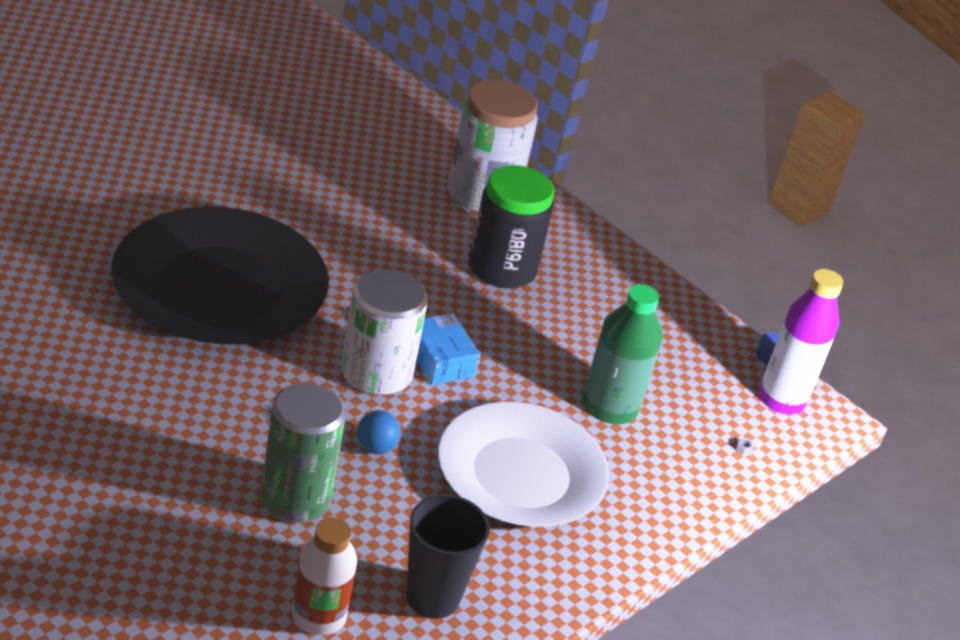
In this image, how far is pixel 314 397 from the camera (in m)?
1.55

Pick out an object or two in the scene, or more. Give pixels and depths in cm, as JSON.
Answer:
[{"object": "can", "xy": [302, 452], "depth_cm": 152.9}, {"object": "ball", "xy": [378, 432], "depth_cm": 164.9}]

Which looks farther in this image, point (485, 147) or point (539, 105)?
point (539, 105)

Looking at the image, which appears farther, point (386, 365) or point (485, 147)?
point (485, 147)

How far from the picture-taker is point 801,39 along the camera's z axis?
14.200ft

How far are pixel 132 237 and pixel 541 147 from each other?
134.5 centimetres

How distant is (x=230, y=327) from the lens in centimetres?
177.3

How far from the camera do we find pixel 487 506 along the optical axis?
1630 mm

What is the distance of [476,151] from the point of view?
1.95 m

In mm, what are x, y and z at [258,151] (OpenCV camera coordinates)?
(-260, -197, 2023)

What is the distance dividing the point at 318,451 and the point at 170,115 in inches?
26.27

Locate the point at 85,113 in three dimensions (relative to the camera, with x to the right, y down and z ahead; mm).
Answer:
(-462, -242, 2022)

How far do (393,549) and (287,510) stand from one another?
10.4 cm

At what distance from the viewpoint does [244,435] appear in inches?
65.62

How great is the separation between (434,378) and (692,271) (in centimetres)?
182.6

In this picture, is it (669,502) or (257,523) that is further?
(669,502)

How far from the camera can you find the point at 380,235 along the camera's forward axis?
1.94 metres

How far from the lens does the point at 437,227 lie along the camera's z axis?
1.97m
